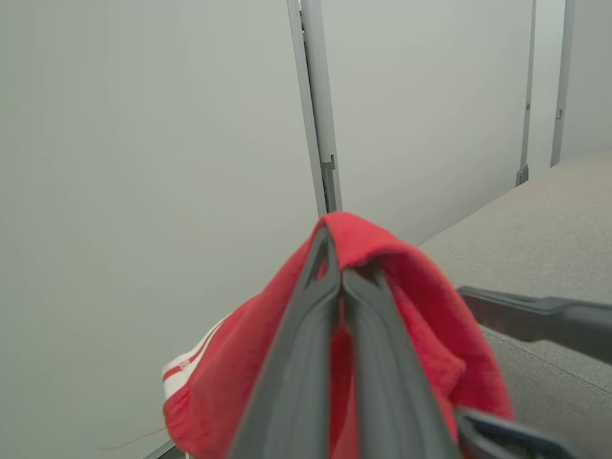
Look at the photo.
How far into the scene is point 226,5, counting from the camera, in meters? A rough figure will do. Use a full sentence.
Point 226,5 sits 0.55 m from the camera.
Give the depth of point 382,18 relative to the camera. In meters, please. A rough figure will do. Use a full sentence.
The camera sees point 382,18 at a depth of 0.73 m.
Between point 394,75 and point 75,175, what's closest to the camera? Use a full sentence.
For point 394,75 versus point 75,175, closer to the camera is point 75,175.
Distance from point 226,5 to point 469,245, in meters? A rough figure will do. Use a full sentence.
The 3D distance between point 469,245 and point 226,5 comes to 0.58 m.
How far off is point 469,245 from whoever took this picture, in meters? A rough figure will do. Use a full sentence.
The distance from the camera to point 469,245 is 0.57 m.
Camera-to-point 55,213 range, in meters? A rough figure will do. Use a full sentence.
Looking through the camera, point 55,213 is about 0.50 m away.
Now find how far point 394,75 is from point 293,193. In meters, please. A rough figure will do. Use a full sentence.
The 3D distance between point 293,193 and point 394,75 comes to 0.40 m.
